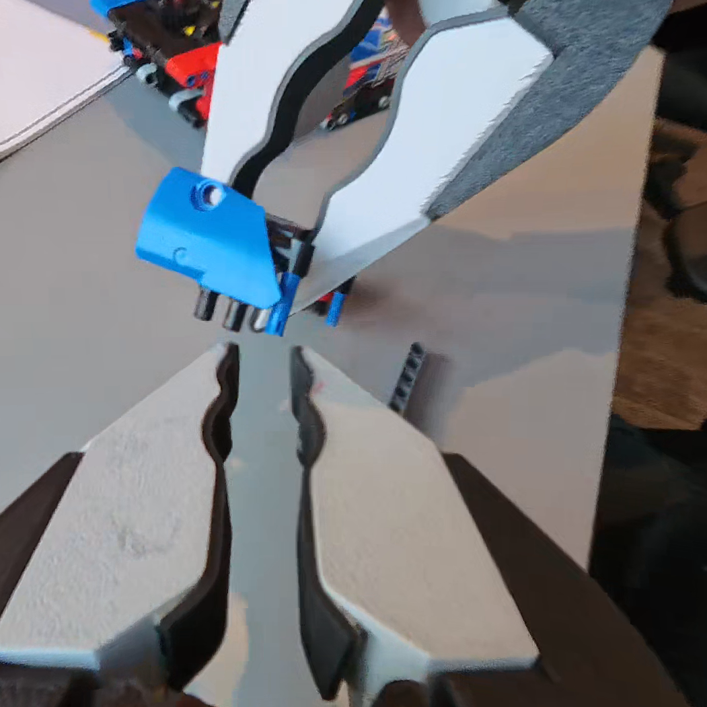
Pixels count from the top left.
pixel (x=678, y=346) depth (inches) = 49.1
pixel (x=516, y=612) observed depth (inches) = 2.8
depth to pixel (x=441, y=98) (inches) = 5.4
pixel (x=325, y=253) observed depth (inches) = 6.1
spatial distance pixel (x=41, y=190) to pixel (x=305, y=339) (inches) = 6.3
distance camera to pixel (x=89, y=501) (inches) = 3.0
